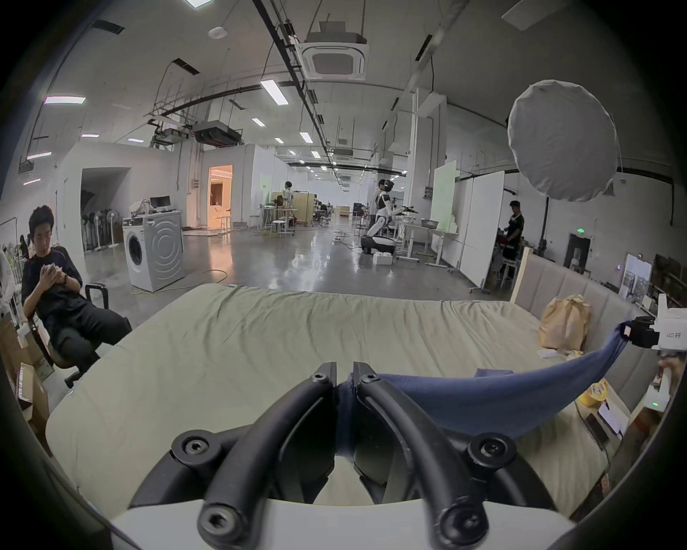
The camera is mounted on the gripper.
**Question:** how far is pixel (276,239) from pixel (365,183) in real life
Give it in m.
**Answer:** Approx. 3.74 m.

**Question:** How long would a straight line from pixel (502,195) to pixel (352,416) be, in m?
**Answer:** Approx. 3.09 m.

**Question:** camera to pixel (365,183) distance pls
Give it in m.
**Answer:** Approx. 6.63 m.

**Question:** Estimate the distance from the camera to pixel (276,239). Give it in m.
**Answer:** Approx. 4.97 m.

**Question:** For this image, determine the depth of pixel (352,416). Give it in m.
**Answer:** Approx. 0.09 m.

**Question:** distance camera pixel (396,107)
Give it in m.
**Answer:** Approx. 4.74 m.

**Question:** Any idea how far pixel (414,257) is from pixel (273,250), in m?
**Answer:** Approx. 2.97 m.

**Question:** Report the depth value at pixel (273,250). Give it in m.
**Answer:** Approx. 3.92 m.

